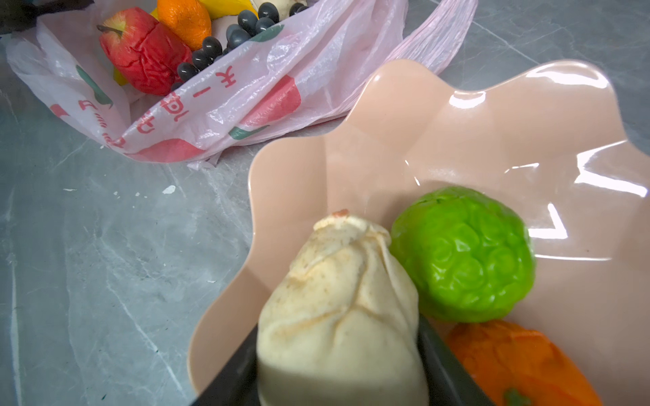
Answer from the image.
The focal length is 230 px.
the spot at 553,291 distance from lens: 0.131 m
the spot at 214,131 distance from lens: 0.170 m
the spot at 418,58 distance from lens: 0.162 m
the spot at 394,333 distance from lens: 0.068 m
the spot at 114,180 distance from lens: 0.239 m
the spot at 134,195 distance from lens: 0.228 m
